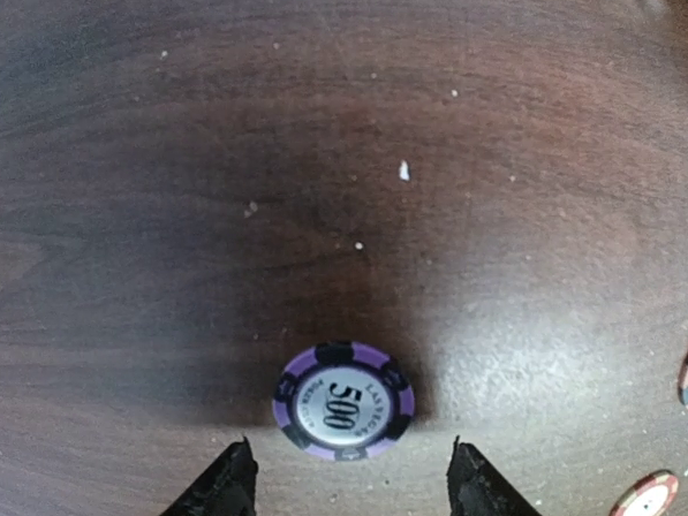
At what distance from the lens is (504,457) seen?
11.0 centimetres

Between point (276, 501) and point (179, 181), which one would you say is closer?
point (179, 181)

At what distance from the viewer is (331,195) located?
9.4 cm

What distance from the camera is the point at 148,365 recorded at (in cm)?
10.5

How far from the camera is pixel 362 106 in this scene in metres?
0.090

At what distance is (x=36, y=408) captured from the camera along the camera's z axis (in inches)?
4.41

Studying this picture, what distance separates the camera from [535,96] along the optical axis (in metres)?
0.087

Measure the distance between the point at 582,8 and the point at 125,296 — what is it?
157mm

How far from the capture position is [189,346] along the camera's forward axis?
103 mm

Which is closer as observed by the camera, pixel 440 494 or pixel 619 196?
pixel 619 196

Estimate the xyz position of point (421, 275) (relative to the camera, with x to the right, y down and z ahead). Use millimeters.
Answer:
(20, 5, 98)

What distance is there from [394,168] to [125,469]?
0.141m

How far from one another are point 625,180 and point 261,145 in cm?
10.2

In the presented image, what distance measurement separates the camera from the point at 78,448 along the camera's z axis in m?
0.115

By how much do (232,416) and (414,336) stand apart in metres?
0.060

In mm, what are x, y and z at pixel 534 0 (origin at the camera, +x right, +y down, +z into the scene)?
(52, -71, 82)

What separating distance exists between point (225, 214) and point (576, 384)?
0.383 ft

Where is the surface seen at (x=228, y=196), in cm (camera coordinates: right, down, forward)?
(-2.9, -1.6, 9.5)

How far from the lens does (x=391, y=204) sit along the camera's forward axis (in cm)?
9.4

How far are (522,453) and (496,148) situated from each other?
0.098 metres

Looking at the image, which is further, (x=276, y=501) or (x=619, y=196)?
(x=276, y=501)
